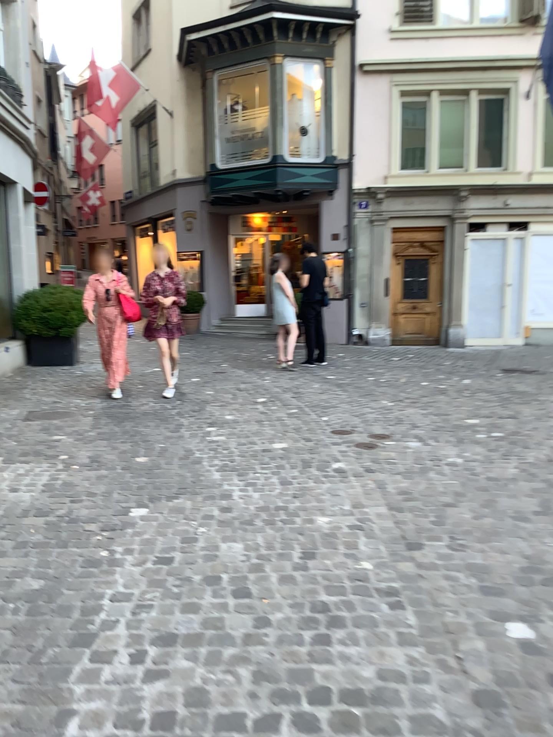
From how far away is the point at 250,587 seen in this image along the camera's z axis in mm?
2590

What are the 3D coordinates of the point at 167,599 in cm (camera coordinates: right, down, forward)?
(-44, 97, 248)

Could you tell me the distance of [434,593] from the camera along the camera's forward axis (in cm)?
255

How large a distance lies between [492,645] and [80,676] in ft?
4.68

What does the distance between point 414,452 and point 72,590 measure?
2812 millimetres

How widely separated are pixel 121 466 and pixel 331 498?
1498 mm

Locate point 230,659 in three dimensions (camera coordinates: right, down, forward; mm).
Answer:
(-155, 1030, 2105)

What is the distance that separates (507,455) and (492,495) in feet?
2.96

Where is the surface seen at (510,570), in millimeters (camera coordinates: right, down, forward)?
(1047, 936, 2727)

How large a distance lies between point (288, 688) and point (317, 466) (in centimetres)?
234

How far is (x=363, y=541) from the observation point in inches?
120

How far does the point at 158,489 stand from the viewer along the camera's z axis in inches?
148

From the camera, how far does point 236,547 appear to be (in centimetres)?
298

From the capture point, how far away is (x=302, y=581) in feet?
8.69

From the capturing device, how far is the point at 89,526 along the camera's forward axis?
3.18 metres

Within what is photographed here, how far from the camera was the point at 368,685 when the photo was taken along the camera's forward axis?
198cm

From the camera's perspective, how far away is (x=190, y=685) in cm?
197
